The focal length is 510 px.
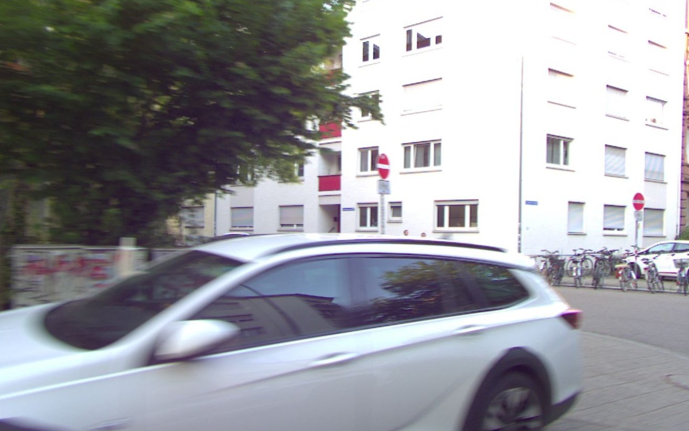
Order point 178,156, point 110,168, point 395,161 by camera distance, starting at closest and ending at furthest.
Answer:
point 110,168 < point 178,156 < point 395,161

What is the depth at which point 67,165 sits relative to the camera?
6.53m

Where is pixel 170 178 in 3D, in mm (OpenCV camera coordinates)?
(-2500, -503, 7299)

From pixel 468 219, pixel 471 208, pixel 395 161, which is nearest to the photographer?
pixel 468 219

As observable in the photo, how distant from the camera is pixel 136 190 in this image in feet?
22.4

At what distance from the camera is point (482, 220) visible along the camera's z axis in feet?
75.2

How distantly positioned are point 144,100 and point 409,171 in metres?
18.7

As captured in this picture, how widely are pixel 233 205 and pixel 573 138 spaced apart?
776 inches

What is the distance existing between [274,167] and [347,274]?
961 centimetres

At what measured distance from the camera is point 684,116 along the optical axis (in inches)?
1171

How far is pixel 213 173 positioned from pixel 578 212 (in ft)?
68.7

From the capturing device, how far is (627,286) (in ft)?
51.8

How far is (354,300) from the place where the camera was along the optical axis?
2.87m

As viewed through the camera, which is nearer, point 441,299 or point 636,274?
point 441,299

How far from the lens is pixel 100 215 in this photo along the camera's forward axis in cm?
653

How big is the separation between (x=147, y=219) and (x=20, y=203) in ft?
18.5

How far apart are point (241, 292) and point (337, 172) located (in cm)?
2545

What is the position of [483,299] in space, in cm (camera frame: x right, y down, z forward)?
(89, 52, 332)

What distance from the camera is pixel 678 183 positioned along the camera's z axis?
95.9ft

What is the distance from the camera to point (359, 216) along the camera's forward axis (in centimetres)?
2872

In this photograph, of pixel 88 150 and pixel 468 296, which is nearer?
pixel 468 296

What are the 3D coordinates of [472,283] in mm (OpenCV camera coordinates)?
(828, 425, 3381)

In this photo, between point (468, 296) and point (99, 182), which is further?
point (99, 182)
